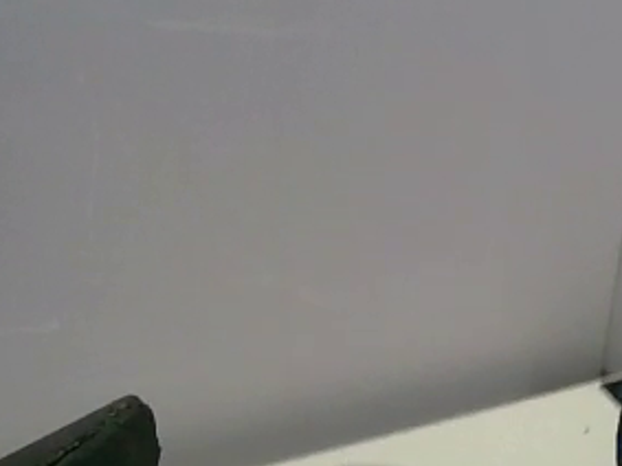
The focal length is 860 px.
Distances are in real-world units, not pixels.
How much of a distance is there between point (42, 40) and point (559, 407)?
46.4cm

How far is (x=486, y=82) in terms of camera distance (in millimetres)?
612

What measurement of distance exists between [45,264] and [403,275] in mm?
253

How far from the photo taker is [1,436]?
0.61 m

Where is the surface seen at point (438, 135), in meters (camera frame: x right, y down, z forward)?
(0.092, -0.069, 0.617)

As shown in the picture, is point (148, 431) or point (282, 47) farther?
point (282, 47)

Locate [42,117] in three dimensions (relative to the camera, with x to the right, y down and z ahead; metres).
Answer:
(-0.154, -0.066, 0.534)

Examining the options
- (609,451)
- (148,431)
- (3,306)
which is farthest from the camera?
(609,451)

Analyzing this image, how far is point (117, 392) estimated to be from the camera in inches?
24.43

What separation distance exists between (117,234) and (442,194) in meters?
0.23

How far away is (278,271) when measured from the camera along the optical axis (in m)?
0.62

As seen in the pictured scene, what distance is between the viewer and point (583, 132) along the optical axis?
25.75 inches

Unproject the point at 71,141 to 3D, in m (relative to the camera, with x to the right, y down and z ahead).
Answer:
(-0.141, -0.053, 0.545)

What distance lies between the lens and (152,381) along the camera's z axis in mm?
626

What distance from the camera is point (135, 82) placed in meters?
0.54

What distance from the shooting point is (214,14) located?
539 mm

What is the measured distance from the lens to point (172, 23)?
0.53 m

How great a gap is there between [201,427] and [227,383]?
1.64 inches

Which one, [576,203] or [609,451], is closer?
[609,451]

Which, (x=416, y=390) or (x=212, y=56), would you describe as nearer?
(x=212, y=56)

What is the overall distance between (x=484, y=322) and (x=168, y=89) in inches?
12.46

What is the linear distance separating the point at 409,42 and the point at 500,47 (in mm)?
69

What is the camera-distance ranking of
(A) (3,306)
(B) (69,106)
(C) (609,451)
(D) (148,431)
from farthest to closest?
(C) (609,451) > (A) (3,306) > (B) (69,106) > (D) (148,431)
